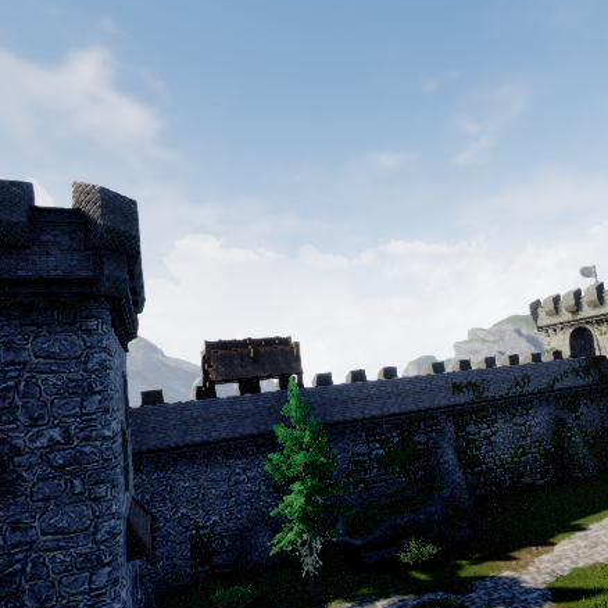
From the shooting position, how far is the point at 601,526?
23.5 metres

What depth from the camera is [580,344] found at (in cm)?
4370

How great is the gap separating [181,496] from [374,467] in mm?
12962

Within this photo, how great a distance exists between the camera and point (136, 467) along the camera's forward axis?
26364 millimetres

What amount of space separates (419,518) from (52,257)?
22567 mm

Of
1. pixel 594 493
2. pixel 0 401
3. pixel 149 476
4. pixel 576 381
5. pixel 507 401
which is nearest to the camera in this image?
pixel 0 401

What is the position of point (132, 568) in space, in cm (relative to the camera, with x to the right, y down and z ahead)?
(-640, 1014, 1697)

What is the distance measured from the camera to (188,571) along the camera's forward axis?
25998 mm

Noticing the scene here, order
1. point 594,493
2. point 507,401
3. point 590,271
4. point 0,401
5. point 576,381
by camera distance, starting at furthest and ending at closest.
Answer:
point 590,271
point 576,381
point 507,401
point 594,493
point 0,401

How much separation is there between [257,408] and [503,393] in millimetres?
20500

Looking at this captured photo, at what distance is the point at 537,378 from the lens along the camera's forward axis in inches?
1430

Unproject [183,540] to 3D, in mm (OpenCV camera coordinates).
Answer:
(-6975, 14184, 26287)

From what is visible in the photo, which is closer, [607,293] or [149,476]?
[149,476]

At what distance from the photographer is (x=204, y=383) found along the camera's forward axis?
104 ft

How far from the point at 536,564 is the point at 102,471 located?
68.1 feet

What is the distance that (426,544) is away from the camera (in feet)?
73.9

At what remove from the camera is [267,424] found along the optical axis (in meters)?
28.7

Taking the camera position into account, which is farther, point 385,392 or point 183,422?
point 385,392

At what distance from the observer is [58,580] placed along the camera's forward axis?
1264 cm

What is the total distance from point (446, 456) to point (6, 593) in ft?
89.3

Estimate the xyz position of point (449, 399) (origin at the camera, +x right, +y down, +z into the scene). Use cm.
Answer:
(1147, 758, 3316)

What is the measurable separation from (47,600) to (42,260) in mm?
9474

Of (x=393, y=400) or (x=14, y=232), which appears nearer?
(x=14, y=232)
